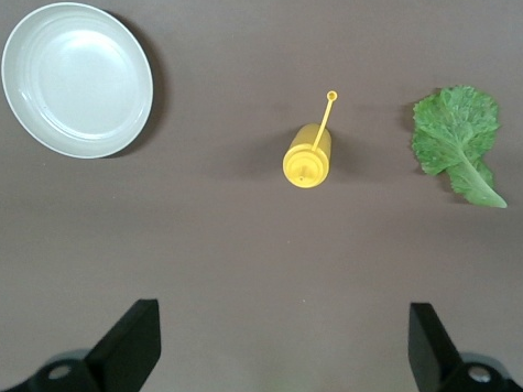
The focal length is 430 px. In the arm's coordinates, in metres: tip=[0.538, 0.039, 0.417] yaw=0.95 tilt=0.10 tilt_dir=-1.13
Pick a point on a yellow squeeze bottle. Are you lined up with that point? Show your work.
Yellow squeeze bottle: pixel (305, 165)
Going straight down, the gripper lands at: (316, 161)
Error right in the image ≈ -0.011 m
Error up in the image ≈ -0.003 m
Image right, in the arm's axes = (cos(yaw), sin(yaw)) = (cos(0.95), sin(0.95)) = (0.582, 0.813)
Image up, in the arm's axes = (-sin(yaw), cos(yaw)) = (-0.813, 0.582)
Move = error right × image right + error up × image up = -0.011 × (0.582, 0.813) + (-0.003) × (-0.813, 0.582) = (-0.004, -0.011) m
New position = tip + move = (0.538, 0.039) + (-0.004, -0.011) = (0.534, 0.028) m
Length of the move = √((-0.004)² + (-0.011)²) = 0.012 m
Lined up (within 0.02 m)? 0.012 < 0.02, so yes
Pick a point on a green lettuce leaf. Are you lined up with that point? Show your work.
Green lettuce leaf: pixel (457, 124)
Going straight down, the gripper lands at: (316, 161)
Error right in the image ≈ 0.175 m
Error up in the image ≈ 0.018 m
Image right, in the arm's axes = (cos(yaw), sin(yaw)) = (cos(0.95), sin(0.95)) = (0.582, 0.813)
Image up, in the arm's axes = (-sin(yaw), cos(yaw)) = (-0.813, 0.582)
Move = error right × image right + error up × image up = 0.175 × (0.582, 0.813) + 0.018 × (-0.813, 0.582) = (0.087, 0.153) m
New position = tip + move = (0.538, 0.039) + (0.087, 0.153) = (0.625, 0.192) m
Length of the move = √(0.087² + 0.153²) = 0.176 m
Lined up (within 0.02 m)? 0.176 ≥ 0.02, so no
